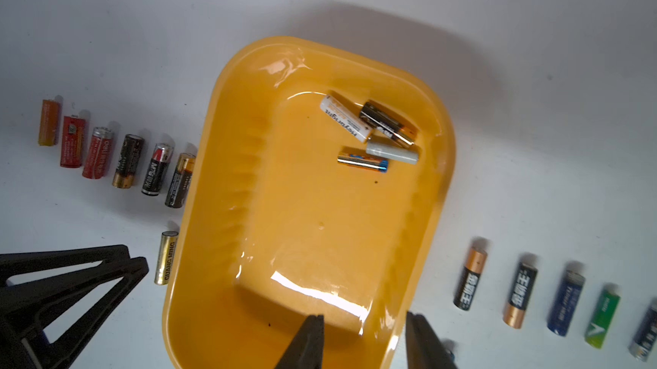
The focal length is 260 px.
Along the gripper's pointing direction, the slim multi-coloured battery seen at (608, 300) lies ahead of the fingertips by 7.9 cm.
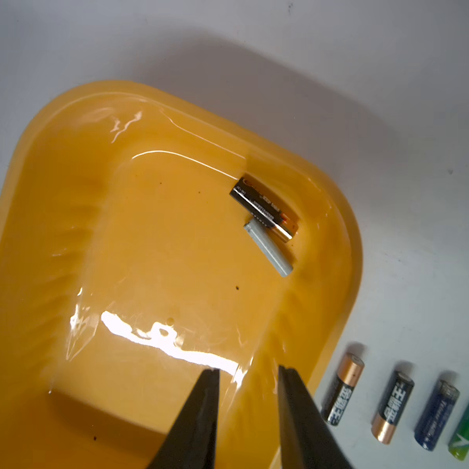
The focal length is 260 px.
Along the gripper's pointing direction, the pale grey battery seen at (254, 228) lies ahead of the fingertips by 9.1 cm.
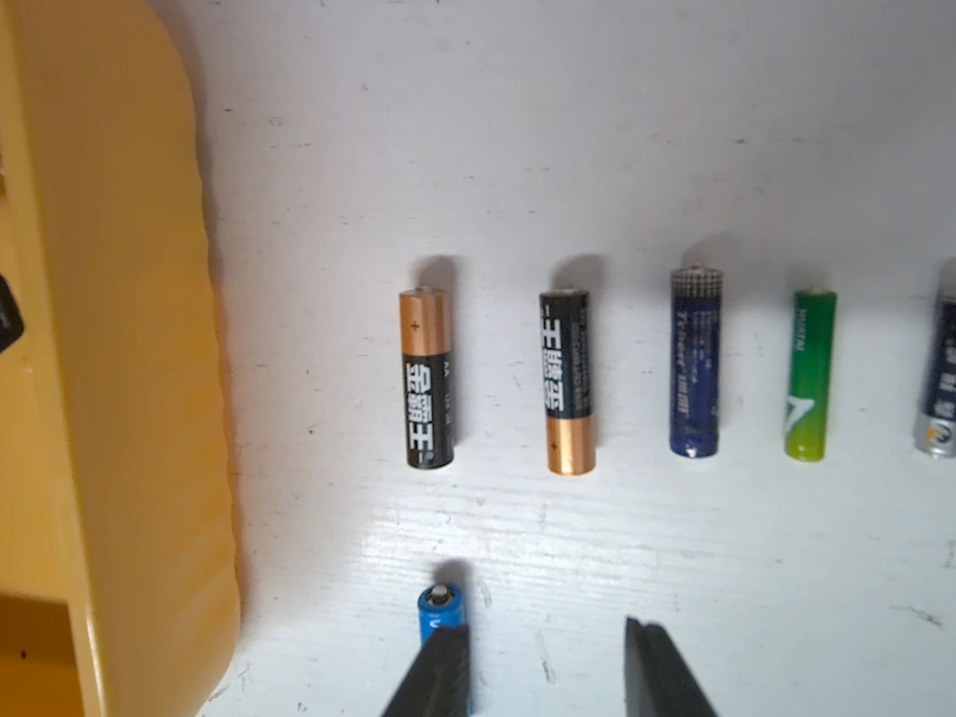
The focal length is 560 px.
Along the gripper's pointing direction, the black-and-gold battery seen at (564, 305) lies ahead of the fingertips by 7.3 cm.
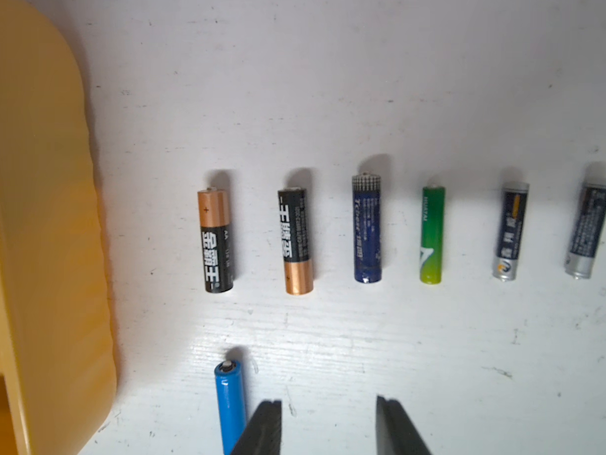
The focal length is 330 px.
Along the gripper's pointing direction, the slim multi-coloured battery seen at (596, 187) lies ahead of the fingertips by 7.3 cm.
